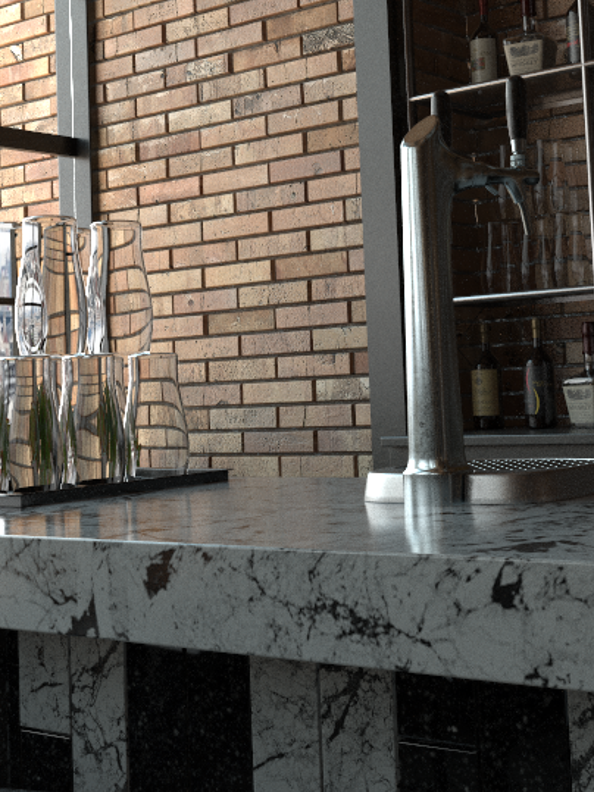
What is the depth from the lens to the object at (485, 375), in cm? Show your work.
Opposite edges: (481, 323), (488, 429)
Real size parallel to the image plane ≈ 29.8 cm
Size in pixels = sqrt((488 - 481)^2 + (429 - 323)^2) = 106 px
Focal length ≈ 1300 px
Distance = focal length * real size / size in pixels = 1300 * 29.8 / 106 = 365.5 cm
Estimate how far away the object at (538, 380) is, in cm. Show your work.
Opposite edges: (536, 318), (541, 428)
Real size parallel to the image plane ≈ 29.8 cm
Size in pixels = sqrt((541 - 536)^2 + (428 - 318)^2) = 110 px
Distance = focal length * real size / size in pixels = 1300 * 29.8 / 110 = 352.2 cm
